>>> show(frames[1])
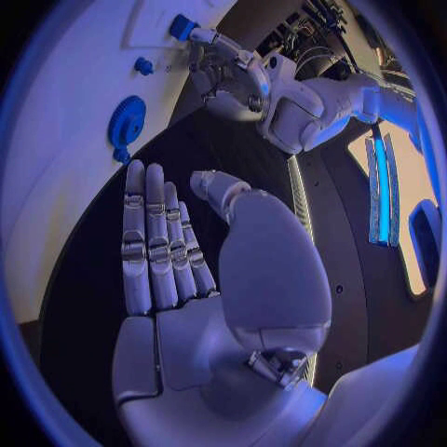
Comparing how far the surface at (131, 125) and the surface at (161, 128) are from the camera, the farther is the surface at (161, 128).
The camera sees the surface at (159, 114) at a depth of 0.200 metres.
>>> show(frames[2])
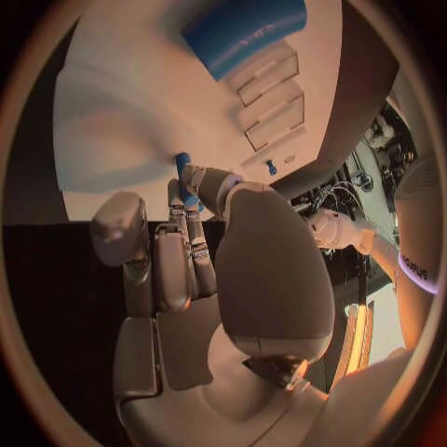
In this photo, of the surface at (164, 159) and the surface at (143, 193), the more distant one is the surface at (143, 193).
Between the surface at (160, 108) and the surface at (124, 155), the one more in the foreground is the surface at (160, 108).
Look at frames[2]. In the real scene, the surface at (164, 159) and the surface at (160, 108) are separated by 0.060 metres, point to point.
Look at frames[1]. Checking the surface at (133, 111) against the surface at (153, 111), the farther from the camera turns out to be the surface at (153, 111).
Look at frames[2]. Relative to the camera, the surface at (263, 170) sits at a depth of 0.230 metres.
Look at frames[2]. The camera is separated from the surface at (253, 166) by 0.209 metres.
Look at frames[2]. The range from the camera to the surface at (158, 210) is 0.245 metres.
